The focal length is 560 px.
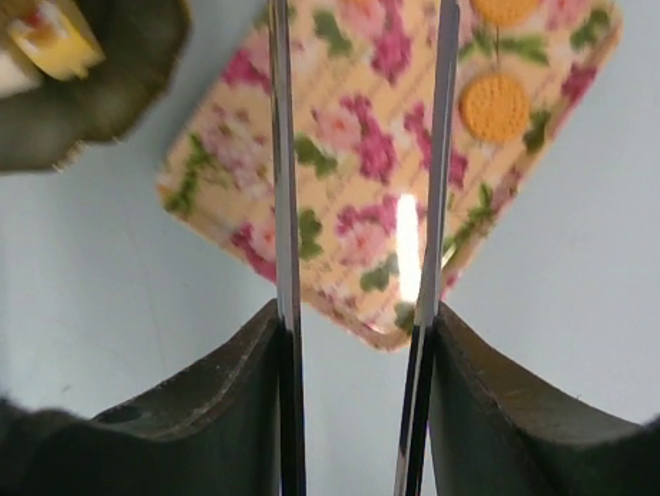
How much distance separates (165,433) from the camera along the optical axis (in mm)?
64

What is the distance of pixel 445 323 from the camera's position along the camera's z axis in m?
0.12

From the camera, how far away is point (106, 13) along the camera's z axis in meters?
0.38

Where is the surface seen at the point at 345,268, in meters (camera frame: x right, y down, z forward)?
(0.012, 0.015, 0.405)

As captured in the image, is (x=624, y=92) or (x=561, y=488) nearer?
(x=561, y=488)

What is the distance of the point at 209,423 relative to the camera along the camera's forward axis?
0.07 meters

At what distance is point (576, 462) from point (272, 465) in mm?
70

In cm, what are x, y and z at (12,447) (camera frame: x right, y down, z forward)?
(-1.9, 1.2, 3.5)

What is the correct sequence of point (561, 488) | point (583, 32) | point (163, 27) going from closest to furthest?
1. point (561, 488)
2. point (163, 27)
3. point (583, 32)

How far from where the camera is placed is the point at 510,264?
1.339 ft

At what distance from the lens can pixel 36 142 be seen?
37.3 cm

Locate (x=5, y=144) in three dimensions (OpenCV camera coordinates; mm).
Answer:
(-211, -67, 373)

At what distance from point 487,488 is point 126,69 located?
0.38 meters

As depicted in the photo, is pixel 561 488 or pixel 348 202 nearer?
pixel 561 488

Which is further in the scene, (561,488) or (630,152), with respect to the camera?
(630,152)

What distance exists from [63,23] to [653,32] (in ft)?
1.31

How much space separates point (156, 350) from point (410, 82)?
0.869ft

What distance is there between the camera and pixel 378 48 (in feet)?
1.27

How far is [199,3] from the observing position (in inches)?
15.37

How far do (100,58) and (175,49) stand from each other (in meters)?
0.06

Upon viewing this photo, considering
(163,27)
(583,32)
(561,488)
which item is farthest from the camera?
(583,32)

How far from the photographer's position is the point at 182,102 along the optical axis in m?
0.40

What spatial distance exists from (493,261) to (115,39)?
304 mm
